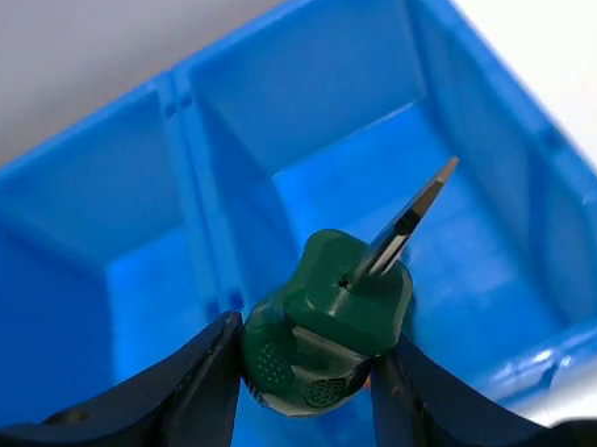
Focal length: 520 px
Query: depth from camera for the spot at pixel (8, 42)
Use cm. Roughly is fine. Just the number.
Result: 51
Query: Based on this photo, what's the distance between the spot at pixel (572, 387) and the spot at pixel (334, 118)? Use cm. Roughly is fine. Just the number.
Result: 23
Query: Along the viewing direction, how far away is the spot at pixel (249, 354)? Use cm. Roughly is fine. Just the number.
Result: 12
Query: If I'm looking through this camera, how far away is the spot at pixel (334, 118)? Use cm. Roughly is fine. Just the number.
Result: 37
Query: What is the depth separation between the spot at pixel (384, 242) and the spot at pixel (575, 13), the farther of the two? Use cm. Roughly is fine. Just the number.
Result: 26
